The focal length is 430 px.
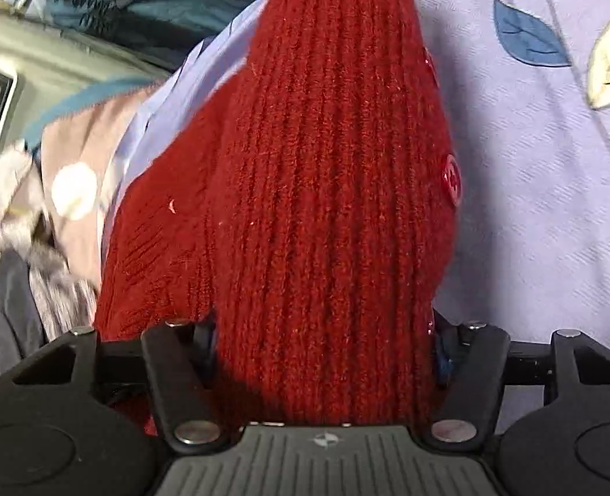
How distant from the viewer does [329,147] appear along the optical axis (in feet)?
0.346

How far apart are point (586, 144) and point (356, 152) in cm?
11.1

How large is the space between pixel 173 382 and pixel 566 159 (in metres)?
0.164

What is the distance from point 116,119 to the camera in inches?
19.87

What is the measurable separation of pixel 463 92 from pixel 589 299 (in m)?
0.114

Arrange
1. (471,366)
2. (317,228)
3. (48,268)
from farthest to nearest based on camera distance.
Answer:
(48,268) → (317,228) → (471,366)

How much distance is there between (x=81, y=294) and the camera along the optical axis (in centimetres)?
45.9

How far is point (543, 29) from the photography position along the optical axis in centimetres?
16.4

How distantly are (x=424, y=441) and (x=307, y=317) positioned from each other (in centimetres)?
4.2

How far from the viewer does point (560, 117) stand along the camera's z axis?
0.156 meters

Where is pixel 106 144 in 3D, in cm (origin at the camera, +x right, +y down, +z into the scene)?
(-25.5, -12.6, 50.2)

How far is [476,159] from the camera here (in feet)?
0.599

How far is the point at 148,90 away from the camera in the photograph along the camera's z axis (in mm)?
489

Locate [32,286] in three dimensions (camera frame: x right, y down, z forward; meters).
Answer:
(-0.332, 0.055, 0.453)

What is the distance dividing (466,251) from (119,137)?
0.455 m

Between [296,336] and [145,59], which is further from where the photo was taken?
[145,59]

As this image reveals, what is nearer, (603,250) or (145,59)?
(603,250)

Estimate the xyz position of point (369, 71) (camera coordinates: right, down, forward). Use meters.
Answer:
(0.018, -0.049, 0.113)

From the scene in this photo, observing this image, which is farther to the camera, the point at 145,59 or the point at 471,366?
the point at 145,59

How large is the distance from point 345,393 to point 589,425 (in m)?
0.051

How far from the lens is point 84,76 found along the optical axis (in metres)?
0.719

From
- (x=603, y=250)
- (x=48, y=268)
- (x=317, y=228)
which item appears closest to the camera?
(x=317, y=228)

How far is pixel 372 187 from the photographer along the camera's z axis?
103mm
